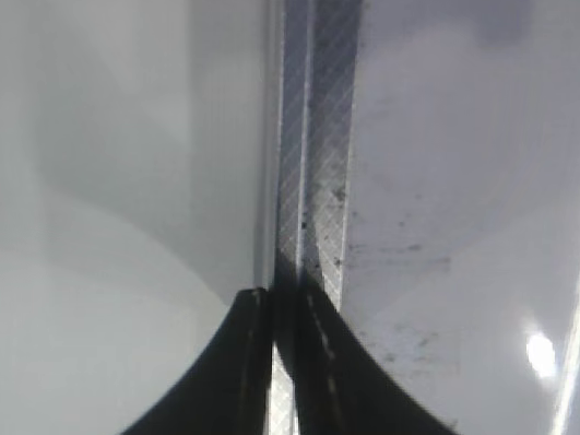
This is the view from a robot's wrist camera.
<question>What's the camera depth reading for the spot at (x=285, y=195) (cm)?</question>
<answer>The camera is 11.0 cm from the spot at (x=285, y=195).</answer>
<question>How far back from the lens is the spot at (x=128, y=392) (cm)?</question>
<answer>I'd say 12.3 cm.</answer>
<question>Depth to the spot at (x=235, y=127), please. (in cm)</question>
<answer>The depth is 10.6 cm.</answer>
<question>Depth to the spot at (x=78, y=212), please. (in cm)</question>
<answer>10.7 cm, roughly.</answer>
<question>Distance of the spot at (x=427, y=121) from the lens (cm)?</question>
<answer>About 11.1 cm from the camera.</answer>
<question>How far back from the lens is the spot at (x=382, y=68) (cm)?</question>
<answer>It's 10.5 cm away.</answer>
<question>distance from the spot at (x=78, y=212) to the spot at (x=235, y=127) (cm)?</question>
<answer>Estimated: 3.6 cm.</answer>
